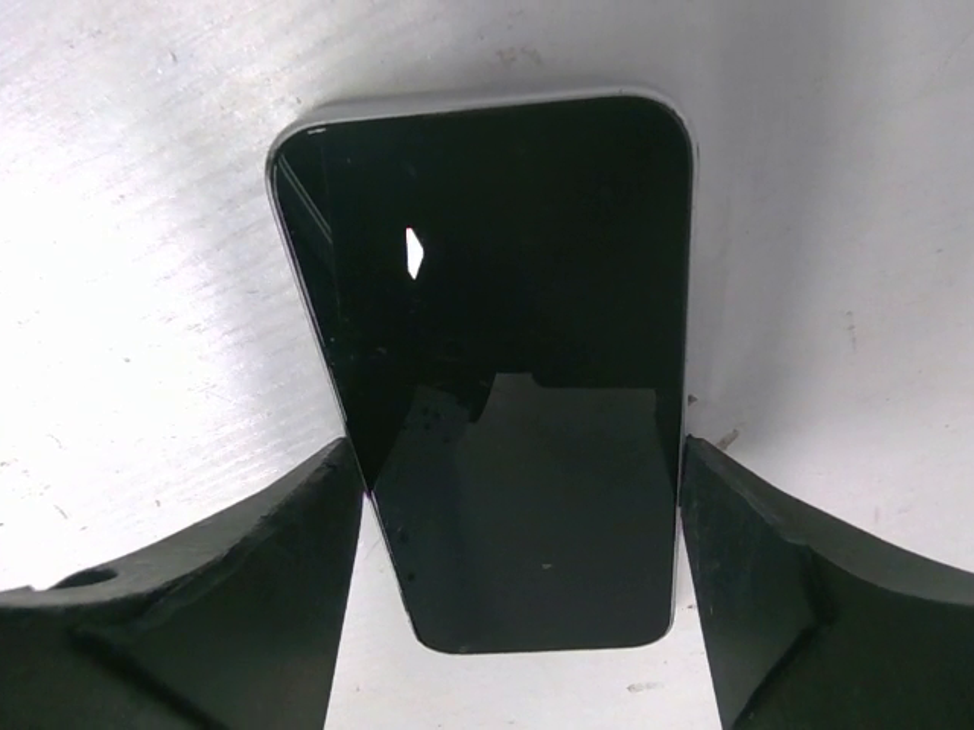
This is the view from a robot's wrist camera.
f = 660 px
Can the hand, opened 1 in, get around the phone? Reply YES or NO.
NO
